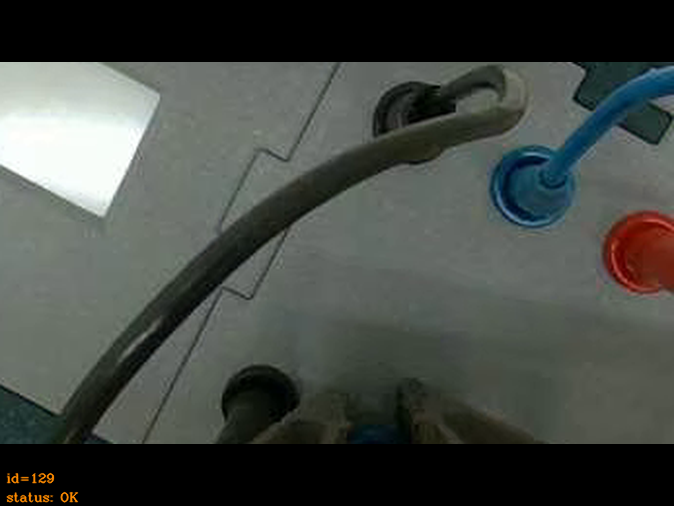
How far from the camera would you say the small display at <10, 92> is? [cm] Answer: 14.4
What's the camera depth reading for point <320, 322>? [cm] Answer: 14.6
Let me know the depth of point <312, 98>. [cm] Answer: 14.0
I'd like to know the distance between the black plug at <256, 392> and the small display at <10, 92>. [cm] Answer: 6.7
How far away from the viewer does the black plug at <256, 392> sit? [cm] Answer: 14.2
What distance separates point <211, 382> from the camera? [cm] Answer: 14.9
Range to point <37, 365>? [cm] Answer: 15.1
